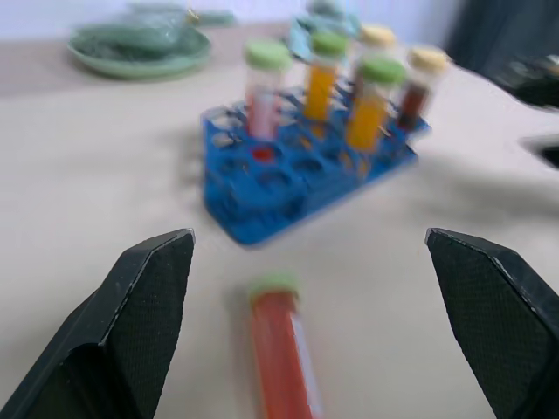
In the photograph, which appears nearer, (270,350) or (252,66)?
(270,350)

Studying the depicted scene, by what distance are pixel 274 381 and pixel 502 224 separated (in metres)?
0.270

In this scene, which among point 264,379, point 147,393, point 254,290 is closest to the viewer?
point 147,393

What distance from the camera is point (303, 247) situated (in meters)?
0.282

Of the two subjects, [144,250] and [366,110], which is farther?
[366,110]

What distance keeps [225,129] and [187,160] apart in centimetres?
5.9

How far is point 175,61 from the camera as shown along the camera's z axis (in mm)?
483

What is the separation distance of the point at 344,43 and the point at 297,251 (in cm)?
18.9

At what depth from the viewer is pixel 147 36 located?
45.7 cm

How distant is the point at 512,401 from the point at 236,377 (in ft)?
0.530

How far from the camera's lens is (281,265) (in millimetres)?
265

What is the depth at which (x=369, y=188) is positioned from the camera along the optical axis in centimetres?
35.1

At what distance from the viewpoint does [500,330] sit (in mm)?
70

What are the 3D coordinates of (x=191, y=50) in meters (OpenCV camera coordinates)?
(-0.130, -0.238, 0.506)

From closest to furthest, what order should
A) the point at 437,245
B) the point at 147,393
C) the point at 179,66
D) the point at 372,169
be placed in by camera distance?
the point at 147,393 < the point at 437,245 < the point at 372,169 < the point at 179,66

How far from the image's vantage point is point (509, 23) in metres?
0.895

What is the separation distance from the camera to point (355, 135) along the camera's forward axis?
1.028 ft

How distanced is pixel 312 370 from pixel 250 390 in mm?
39

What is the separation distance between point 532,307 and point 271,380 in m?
0.158

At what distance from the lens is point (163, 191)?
1.016ft

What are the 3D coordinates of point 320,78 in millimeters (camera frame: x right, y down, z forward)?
(38, -123, 318)

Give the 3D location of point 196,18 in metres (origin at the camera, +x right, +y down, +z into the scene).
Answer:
(-0.123, -0.286, 0.507)

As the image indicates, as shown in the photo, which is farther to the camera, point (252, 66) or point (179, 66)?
point (179, 66)
